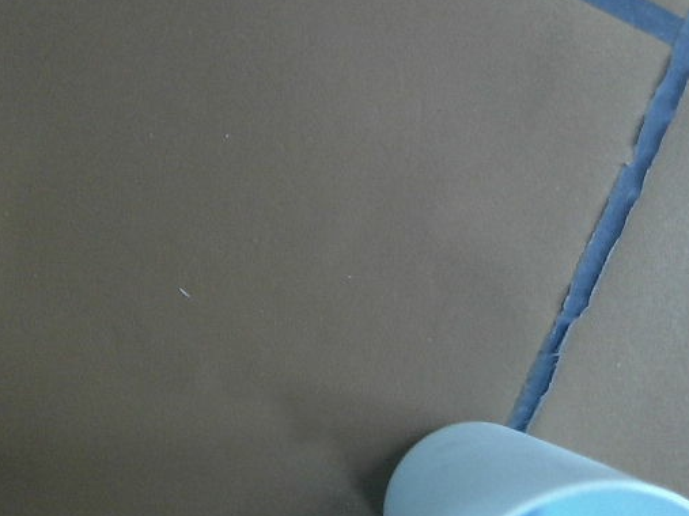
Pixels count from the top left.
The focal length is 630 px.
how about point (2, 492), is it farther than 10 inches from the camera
No
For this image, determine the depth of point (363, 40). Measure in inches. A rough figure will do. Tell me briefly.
Roughly 8 inches.
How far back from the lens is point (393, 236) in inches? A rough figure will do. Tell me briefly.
Point (393, 236) sits about 8 inches away.
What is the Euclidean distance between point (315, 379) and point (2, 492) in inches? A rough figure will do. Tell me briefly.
About 4 inches apart.
